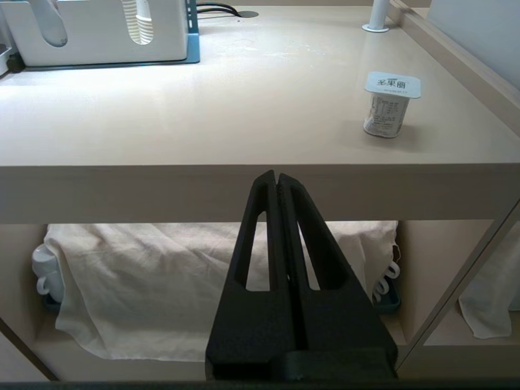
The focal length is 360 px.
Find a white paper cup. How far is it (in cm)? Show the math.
Location: (389, 104)
Endpoints: (379, 136), (391, 94)
Apparent span = sqrt((391 - 379)^2 + (136 - 94)^2) = 44 px
True span: about 5.3 cm
Distance = focal length * true span / apparent span = 360 * 5.3 / 44 = 43.4 cm
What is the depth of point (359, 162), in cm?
40.4
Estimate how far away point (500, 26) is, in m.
0.530
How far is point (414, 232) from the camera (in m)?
0.711
